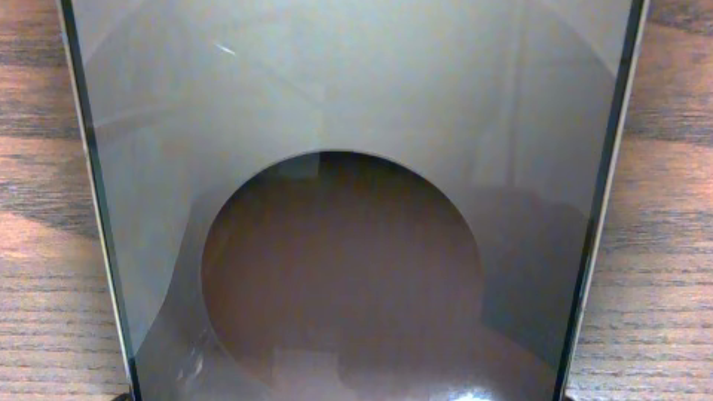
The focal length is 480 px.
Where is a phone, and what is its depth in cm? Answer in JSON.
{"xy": [351, 135], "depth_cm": 7.0}
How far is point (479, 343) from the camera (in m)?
0.08
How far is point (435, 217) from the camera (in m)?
0.07
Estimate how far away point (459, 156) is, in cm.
7.1
